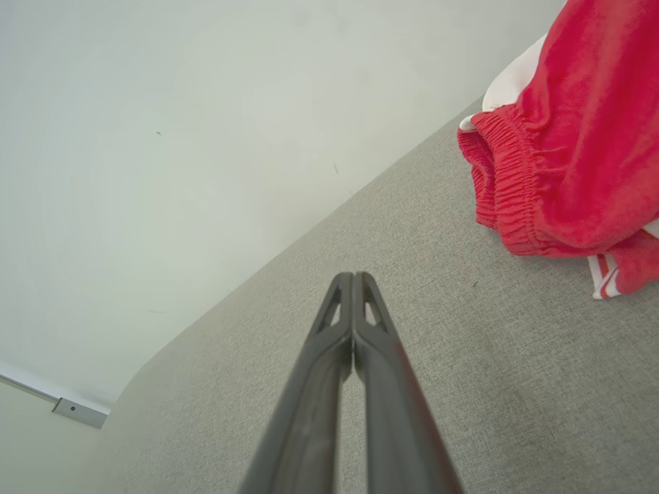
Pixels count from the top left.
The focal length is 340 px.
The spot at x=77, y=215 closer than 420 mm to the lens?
no
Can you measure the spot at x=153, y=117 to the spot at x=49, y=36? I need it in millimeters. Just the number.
169
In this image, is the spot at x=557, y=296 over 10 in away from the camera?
no
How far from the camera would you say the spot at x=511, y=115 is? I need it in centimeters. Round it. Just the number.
17
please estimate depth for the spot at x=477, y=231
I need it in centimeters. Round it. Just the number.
23
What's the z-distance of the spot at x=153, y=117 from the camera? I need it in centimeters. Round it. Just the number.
57
